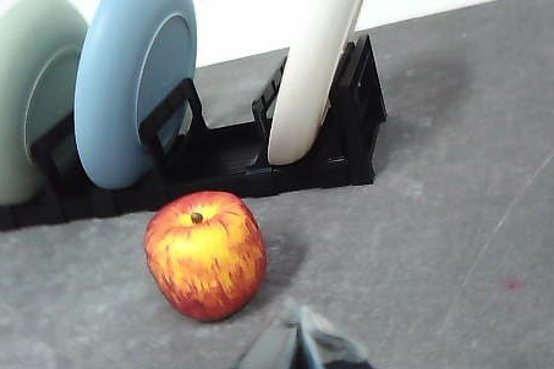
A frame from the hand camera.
How wide should I open the fingers to get around the apple? Answer in a sentence.
From the image, the width of the apple is estimated at 6.7 centimetres.
How far is the green plate at x=14, y=92 from the blue plate at x=131, y=67? Answer in a sentence.
The vector from the green plate at x=14, y=92 to the blue plate at x=131, y=67 has a length of 10.7 centimetres.
What depth would a depth sensor at the camera report for the blue plate at x=131, y=67? Answer in a sentence.
The picture puts the blue plate at x=131, y=67 at a depth of 40.1 centimetres.
